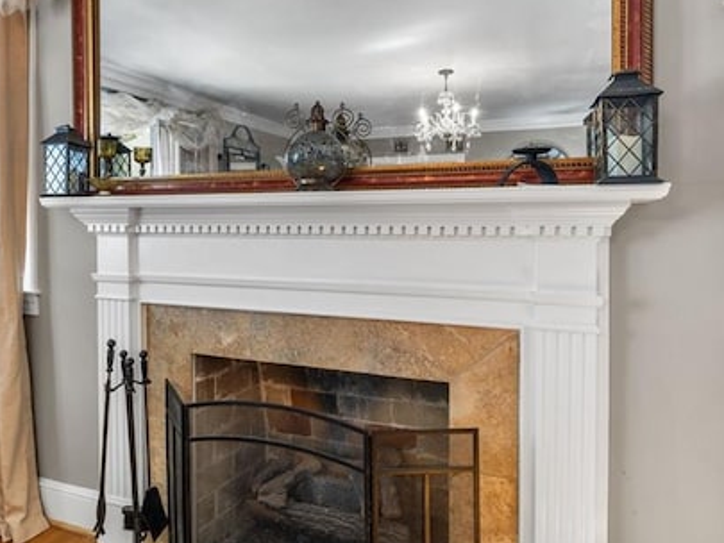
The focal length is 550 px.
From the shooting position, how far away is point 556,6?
1.53 m

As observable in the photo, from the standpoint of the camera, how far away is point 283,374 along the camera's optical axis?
6.74 feet

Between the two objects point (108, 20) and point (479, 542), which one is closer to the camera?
point (479, 542)

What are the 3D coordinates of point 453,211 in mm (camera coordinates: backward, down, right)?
(-1579, -171, 252)

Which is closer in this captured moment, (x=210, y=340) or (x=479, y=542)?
(x=479, y=542)

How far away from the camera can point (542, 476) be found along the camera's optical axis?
1.58 metres

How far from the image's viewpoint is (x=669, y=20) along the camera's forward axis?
1.50 m

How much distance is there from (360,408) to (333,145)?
0.93 m

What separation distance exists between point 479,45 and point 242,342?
1.22 metres

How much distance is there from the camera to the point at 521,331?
1.60 metres

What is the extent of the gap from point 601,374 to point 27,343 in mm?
2125

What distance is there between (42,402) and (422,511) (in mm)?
1617

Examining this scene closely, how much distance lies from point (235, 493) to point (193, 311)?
0.68m

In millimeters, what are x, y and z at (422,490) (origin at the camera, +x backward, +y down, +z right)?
(-1638, 638, 170)

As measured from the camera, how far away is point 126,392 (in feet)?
6.41

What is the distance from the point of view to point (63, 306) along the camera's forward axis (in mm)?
2127

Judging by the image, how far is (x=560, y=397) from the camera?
156 cm

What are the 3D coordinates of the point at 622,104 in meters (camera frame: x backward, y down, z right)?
(-1.39, -0.41, 0.63)

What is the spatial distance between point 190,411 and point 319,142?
37.5 inches

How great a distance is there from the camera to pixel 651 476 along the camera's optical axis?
1.57 meters
